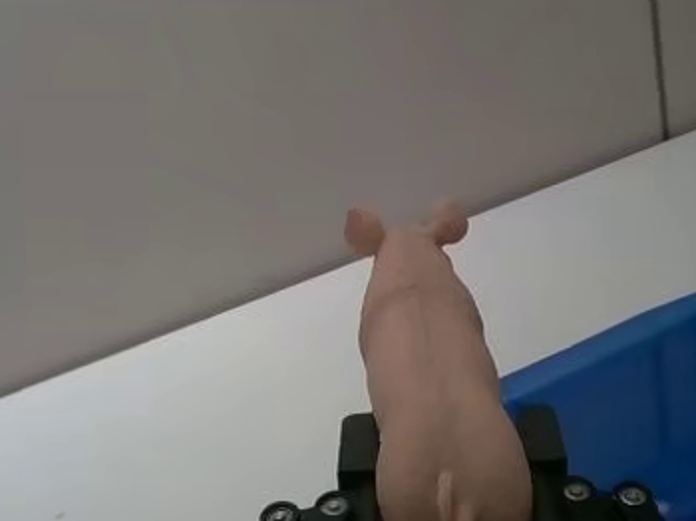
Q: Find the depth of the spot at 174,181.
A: Close to 513mm.
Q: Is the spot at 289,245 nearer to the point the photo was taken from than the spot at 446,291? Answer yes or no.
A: no
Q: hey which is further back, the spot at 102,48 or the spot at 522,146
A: Farther: the spot at 522,146
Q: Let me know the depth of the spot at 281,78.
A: Estimated at 507mm.
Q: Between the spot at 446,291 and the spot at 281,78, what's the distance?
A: About 357mm, straight-line.
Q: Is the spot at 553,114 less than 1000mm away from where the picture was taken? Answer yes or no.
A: yes
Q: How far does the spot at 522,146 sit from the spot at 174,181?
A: About 257mm, straight-line.
